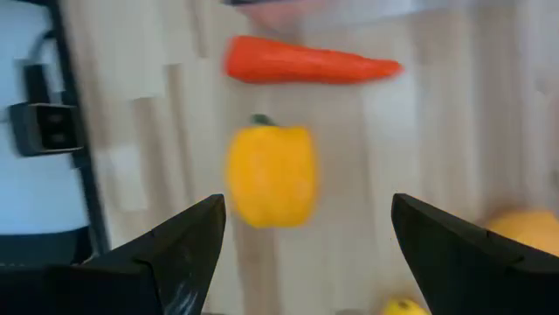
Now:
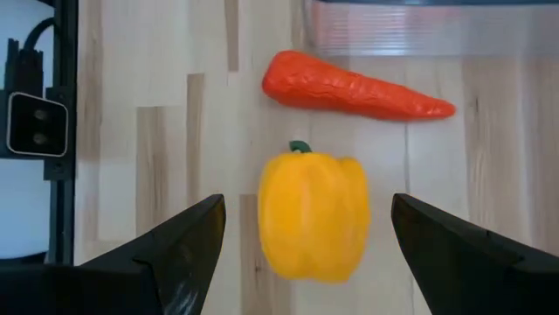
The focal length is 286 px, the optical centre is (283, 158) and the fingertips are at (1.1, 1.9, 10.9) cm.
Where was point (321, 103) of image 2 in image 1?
[278, 78]
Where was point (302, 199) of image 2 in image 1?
[257, 166]
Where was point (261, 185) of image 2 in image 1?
[229, 157]
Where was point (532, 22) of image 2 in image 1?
out of view
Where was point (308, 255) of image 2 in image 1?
[267, 208]
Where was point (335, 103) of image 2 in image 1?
[290, 76]
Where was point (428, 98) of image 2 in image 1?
[373, 60]
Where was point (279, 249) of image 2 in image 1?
[244, 205]
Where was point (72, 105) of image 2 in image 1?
[76, 104]
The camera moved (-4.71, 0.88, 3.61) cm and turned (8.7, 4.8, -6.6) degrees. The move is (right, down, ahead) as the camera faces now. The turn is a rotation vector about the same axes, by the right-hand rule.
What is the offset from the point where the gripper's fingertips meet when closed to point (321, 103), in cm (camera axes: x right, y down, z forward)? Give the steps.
Match in image 1: (278, 78)
Lens distortion: small
Without the rotation = (278, 78) rotated by (-8.7, -4.8, 6.6) degrees = (261, 122)
Disparity in x = 261 - 321 = -60 px
Pixels from centre = 261 - 283 = -22 px
Depth = (focal length * move right - pixels from centre * move ahead) / disparity = (286 * (-4.71) - (-22) * 3.61) / (-60) = (-1347.06 - (-79.42)) / (-60) = -1267.64 / (-60) = 21.1 cm
Right of the camera = (x - centre x) * depth / focal length = (321 - 283) * 21.1 / 286 = 2.8 cm
Down from the camera = (y - centre y) * depth / focal length = (103 - 158) * 21.1 / 286 = -4.1 cm
From the fingertips = (right, down, depth) - fingertips = (2.8, -4.1, 21.1) - (1.1, 1.9, 10.9) = (1.7, -6.0, 10.2) cm
Between the fingers? no
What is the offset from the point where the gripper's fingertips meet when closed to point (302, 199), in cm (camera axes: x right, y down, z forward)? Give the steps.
Match in image 1: (257, 166)
Lens distortion: small
Without the rotation = (257, 166) rotated by (-8.7, -4.8, 6.6) degrees = (229, 206)
Disparity in x = 229 - 302 = -73 px
Pixels from centre = 229 - 283 = -54 px
Depth = (focal length * move right - pixels from centre * move ahead) / disparity = (286 * (-4.71) - (-54) * 3.61) / (-73) = (-1347.06 - (-194.94)) / (-73) = -1152.12 / (-73) = 15.8 cm
Right of the camera = (x - centre x) * depth / focal length = (302 - 283) * 15.8 / 286 = 1.0 cm
Down from the camera = (y - centre y) * depth / focal length = (199 - 158) * 15.8 / 286 = 2.3 cm
From the fingertips = (right, down, depth) - fingertips = (1.0, 2.3, 15.8) - (1.1, 1.9, 10.9) = (-0.1, 0.4, 4.9) cm
Between the fingers? no
